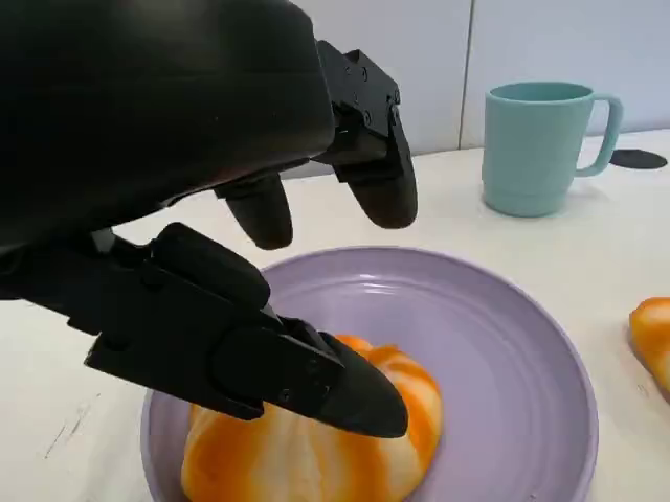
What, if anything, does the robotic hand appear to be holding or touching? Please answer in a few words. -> Possibly touching the orange-and-white bread
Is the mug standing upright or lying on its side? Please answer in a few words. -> It is standing upright
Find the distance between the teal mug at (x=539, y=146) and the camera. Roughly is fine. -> 32 centimetres
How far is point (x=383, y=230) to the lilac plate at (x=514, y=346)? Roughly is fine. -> 17 centimetres
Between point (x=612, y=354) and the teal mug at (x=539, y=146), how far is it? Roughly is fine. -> 17 centimetres
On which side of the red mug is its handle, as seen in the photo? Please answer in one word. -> Teal
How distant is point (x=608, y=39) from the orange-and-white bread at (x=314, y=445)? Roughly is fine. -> 53 centimetres
